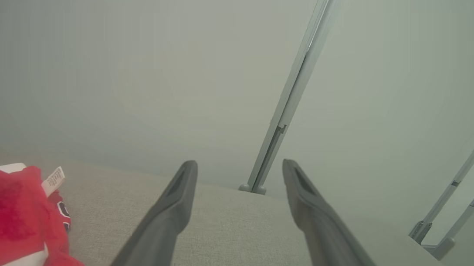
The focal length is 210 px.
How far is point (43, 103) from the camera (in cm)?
55.9
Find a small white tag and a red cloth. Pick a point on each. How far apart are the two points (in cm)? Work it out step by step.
Small white tag: at (50, 184), depth: about 24.3 cm
Red cloth: at (14, 221), depth: about 17.4 cm
Difference across the image: about 3.5 cm
Depth difference = 24.3 - 17.4 = 6.9 cm
Total distance = sqrt(difference across the image^2 + depth difference^2) = sqrt(3.5^2 + 6.9^2) = 7.7 cm
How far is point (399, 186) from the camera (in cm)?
97.0
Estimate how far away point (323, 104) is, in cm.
75.3
